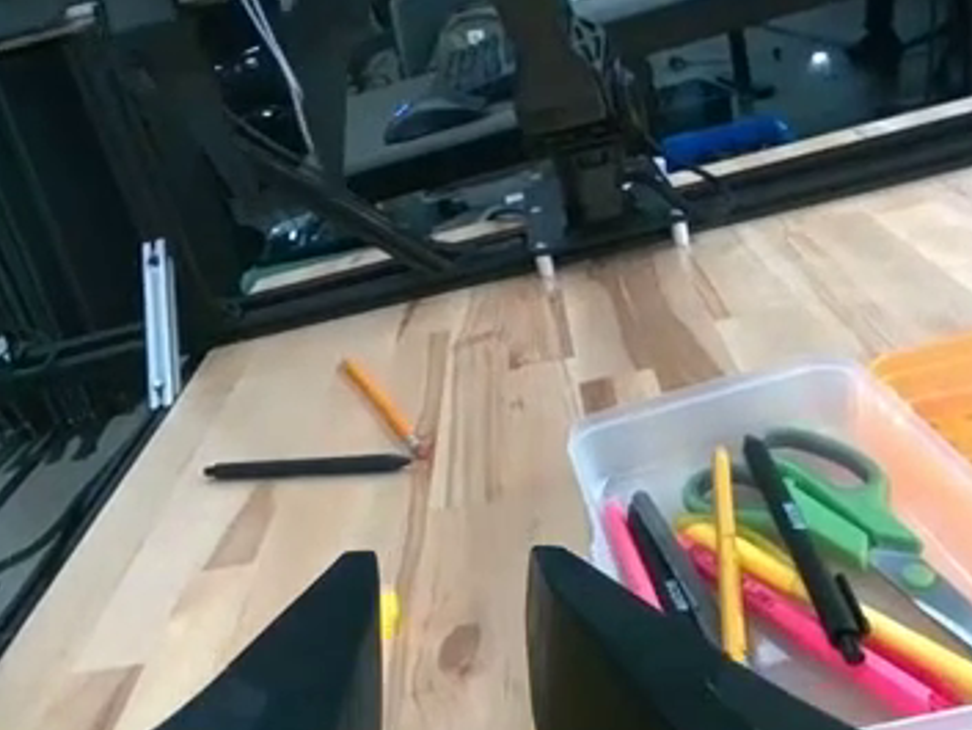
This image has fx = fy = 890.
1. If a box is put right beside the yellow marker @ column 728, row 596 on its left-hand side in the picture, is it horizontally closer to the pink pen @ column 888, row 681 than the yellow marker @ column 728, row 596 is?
no
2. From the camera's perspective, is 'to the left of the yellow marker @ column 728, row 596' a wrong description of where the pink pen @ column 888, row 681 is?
yes
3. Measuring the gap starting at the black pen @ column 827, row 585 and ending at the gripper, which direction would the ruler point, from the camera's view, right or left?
left
